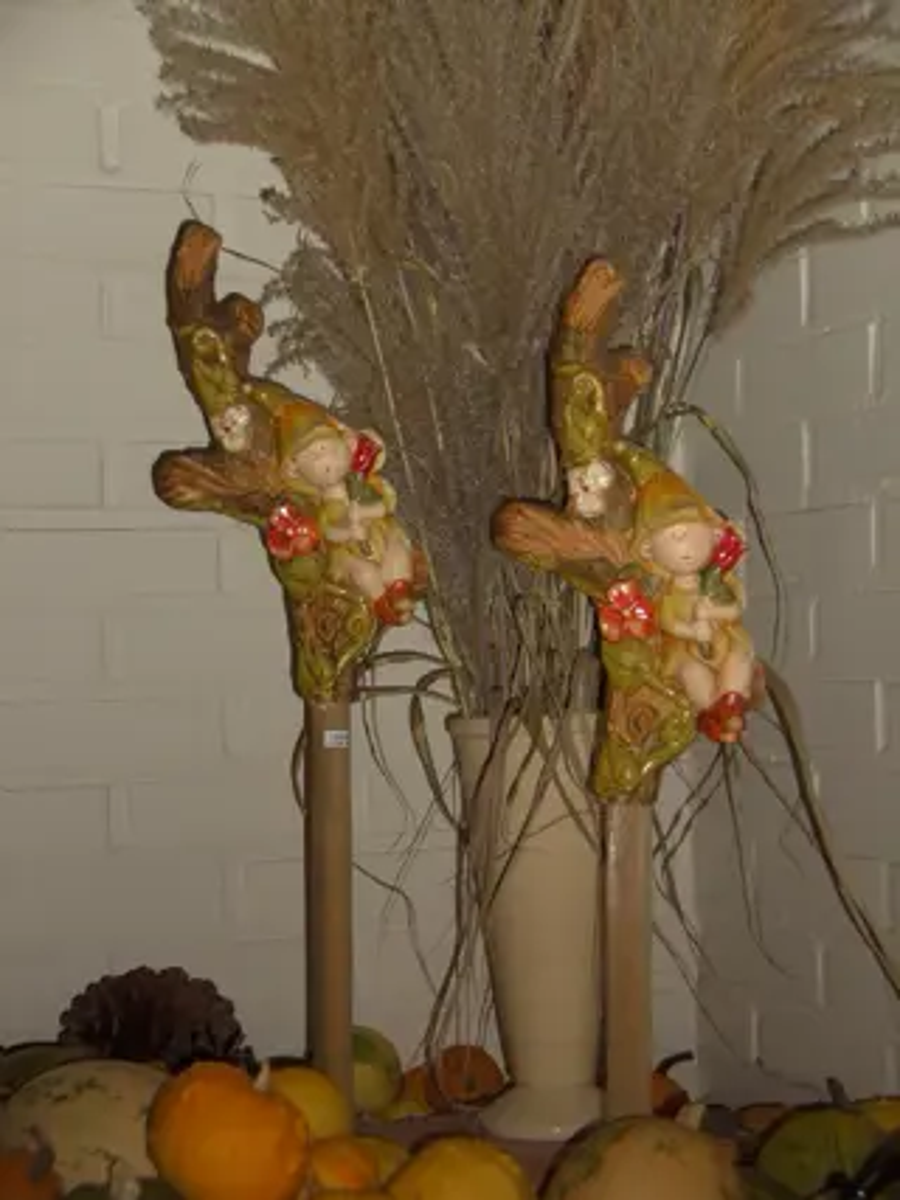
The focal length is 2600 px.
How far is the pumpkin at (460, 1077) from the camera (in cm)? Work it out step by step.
Edges: (423, 1078), (505, 1078)
True span: about 7.3 cm
Span in the image = 505 - 423 = 82 px
Depth = focal length * true span / span in the image = 2600 * 7.3 / 82 = 231.5 cm
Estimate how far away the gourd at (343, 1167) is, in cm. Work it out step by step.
Edges: (308, 1169), (379, 1169)
True span: about 5.5 cm
Span in the image = 379 - 308 = 71 px
Depth = focal length * true span / span in the image = 2600 * 5.5 / 71 = 201.4 cm
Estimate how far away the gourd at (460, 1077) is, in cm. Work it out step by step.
Edges: (423, 1078), (505, 1078)
True span: about 7.2 cm
Span in the image = 505 - 423 = 82 px
Depth = focal length * true span / span in the image = 2600 * 7.2 / 82 = 228.3 cm
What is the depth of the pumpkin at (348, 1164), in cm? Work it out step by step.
Edges: (308, 1169), (379, 1169)
True span: about 5.5 cm
Span in the image = 379 - 308 = 71 px
Depth = focal length * true span / span in the image = 2600 * 5.5 / 71 = 201.4 cm
